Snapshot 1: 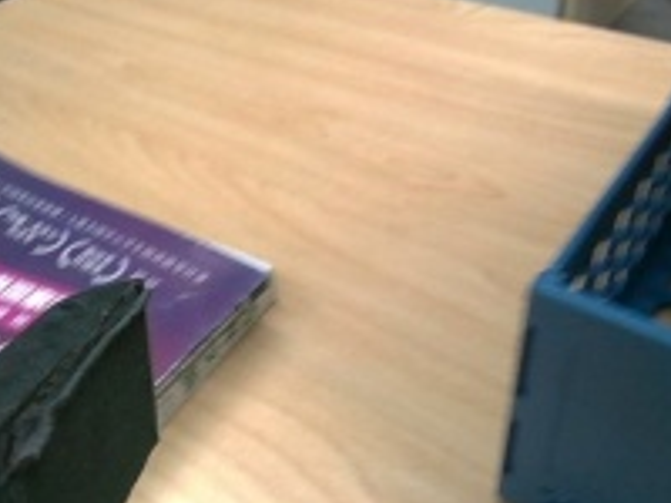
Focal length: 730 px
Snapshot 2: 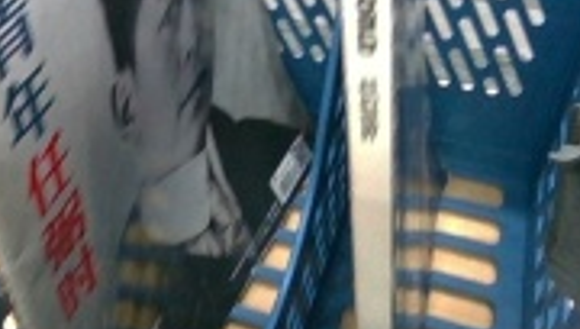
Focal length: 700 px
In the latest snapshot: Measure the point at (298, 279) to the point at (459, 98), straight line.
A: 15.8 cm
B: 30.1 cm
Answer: A
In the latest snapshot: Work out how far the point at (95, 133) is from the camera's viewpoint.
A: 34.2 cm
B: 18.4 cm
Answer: B
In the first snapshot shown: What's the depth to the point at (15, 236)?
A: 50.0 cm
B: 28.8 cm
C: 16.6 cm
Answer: B
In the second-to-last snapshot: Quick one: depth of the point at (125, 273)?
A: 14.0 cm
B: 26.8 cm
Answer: B
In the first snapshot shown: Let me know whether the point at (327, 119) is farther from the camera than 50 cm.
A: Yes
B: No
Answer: B
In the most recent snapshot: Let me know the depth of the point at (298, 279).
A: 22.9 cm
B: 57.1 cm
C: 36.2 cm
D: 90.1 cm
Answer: A
